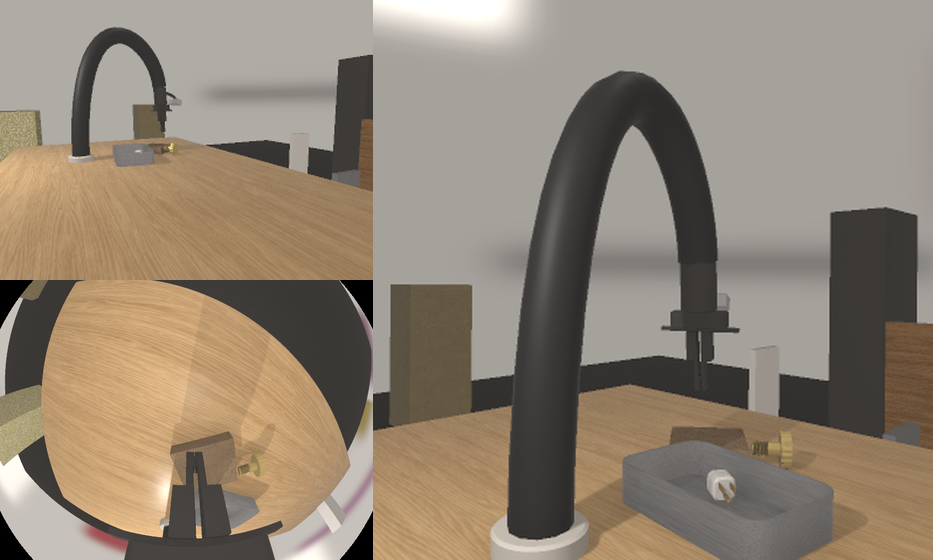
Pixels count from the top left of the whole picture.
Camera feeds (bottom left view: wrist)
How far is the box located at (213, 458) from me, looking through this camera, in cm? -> 21cm.
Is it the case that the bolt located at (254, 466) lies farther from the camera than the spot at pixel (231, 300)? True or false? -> False.
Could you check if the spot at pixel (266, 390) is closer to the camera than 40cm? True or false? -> True.
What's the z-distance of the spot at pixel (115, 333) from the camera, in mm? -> 157mm.
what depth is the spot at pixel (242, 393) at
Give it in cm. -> 20cm.
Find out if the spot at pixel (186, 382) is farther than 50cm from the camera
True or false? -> False.
